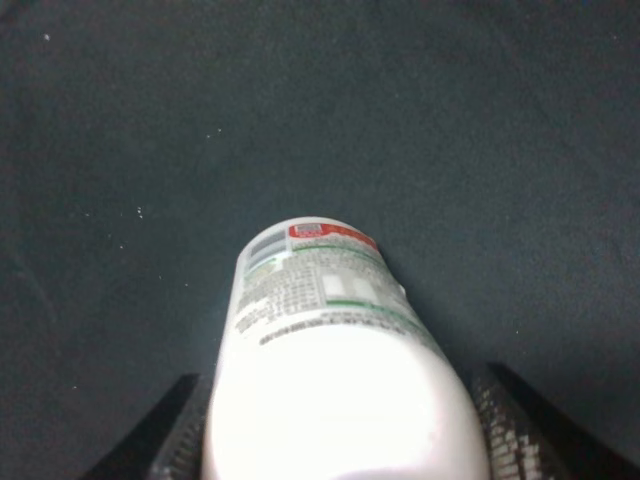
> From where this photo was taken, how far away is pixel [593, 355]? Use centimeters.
about 23.9 cm
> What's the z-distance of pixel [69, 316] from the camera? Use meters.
about 0.218 m
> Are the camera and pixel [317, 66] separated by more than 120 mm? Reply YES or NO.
YES
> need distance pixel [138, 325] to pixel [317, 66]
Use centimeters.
about 11.1 cm
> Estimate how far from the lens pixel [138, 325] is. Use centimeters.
about 22.0 cm
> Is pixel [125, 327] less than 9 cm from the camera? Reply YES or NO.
NO
